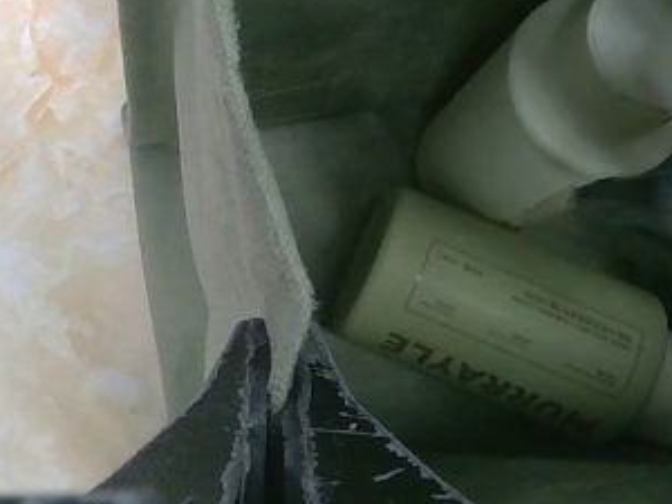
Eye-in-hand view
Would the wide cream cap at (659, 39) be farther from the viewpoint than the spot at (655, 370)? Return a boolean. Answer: False
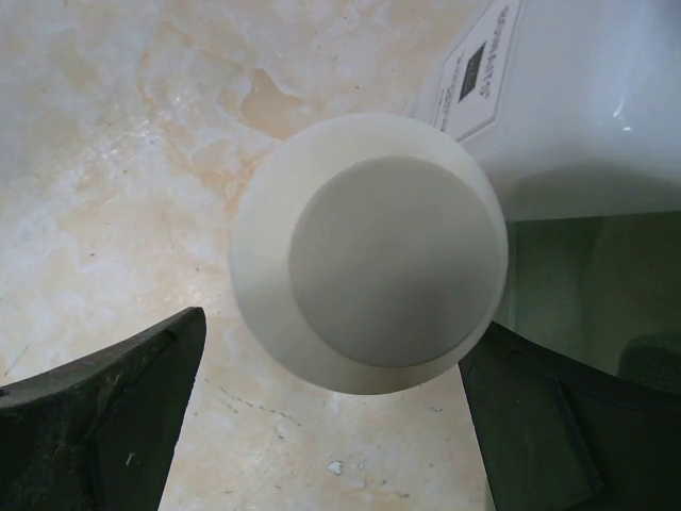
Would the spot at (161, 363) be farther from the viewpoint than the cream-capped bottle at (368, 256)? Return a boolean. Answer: True
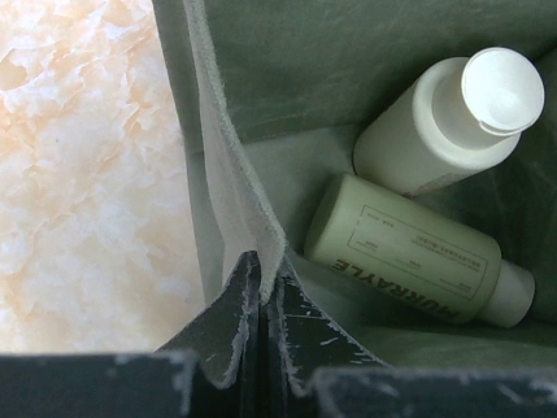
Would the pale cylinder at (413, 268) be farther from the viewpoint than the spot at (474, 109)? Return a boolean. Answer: True
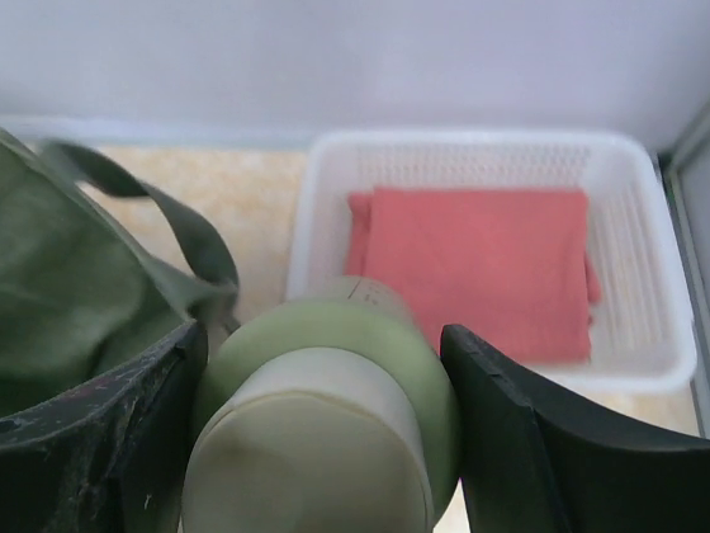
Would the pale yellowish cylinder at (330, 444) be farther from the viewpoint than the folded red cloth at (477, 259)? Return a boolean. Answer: False
